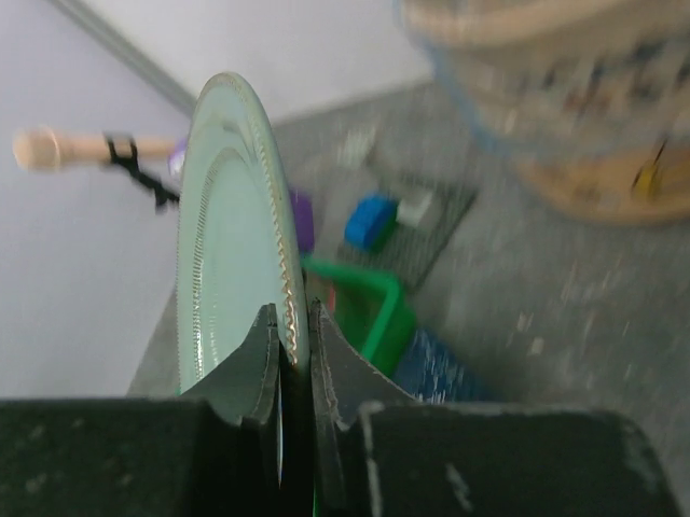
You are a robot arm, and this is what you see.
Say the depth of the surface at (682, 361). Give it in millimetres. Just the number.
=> 339
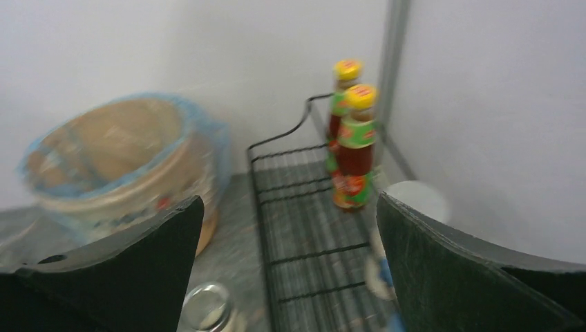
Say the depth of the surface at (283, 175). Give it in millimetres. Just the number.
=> 704
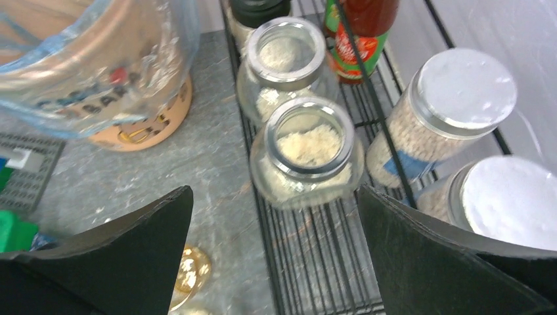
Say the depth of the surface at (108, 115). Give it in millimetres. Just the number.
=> 349
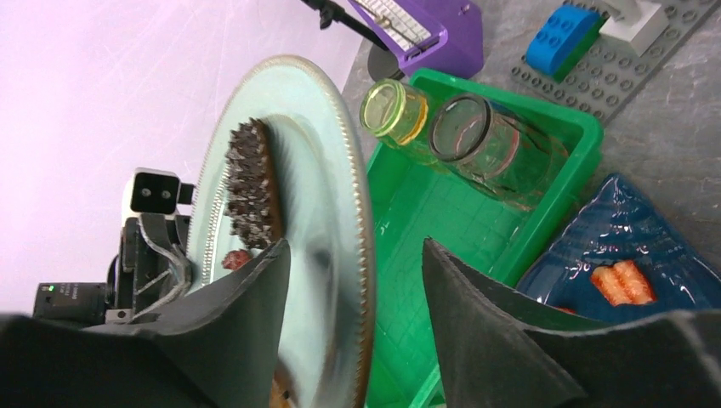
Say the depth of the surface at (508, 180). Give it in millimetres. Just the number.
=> 323
